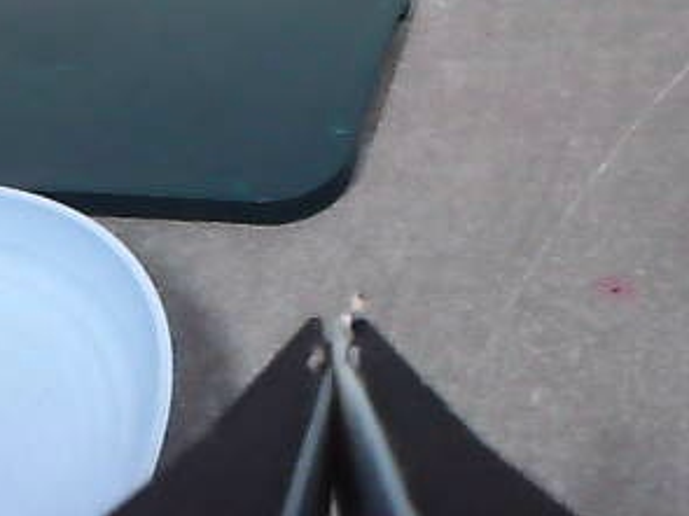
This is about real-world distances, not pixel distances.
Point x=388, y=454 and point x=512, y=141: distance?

26.0 centimetres

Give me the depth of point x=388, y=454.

9.6 centimetres

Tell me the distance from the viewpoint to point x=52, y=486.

26.2 centimetres

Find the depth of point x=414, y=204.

32.6 centimetres

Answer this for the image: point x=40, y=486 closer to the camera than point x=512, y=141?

Yes

